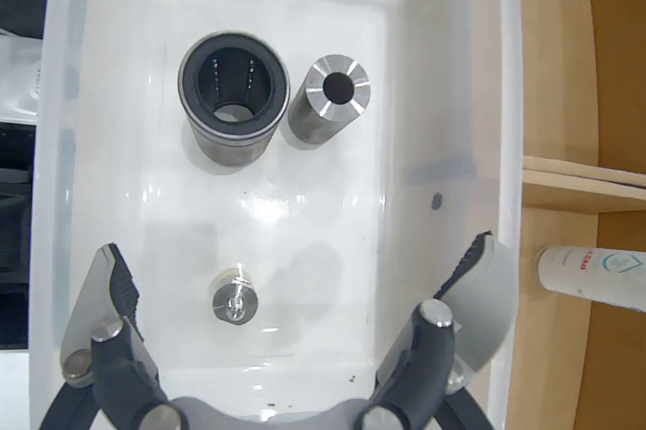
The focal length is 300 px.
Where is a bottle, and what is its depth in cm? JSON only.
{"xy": [606, 279], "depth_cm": 18.9}
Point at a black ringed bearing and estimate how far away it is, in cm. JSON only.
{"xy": [232, 94], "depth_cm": 18.7}
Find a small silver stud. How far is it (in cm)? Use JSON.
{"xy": [235, 303], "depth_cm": 16.2}
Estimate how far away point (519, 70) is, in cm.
12.8
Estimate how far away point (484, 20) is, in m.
0.139
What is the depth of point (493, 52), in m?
0.134
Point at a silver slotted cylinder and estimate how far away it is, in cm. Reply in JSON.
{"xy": [329, 102], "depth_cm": 16.3}
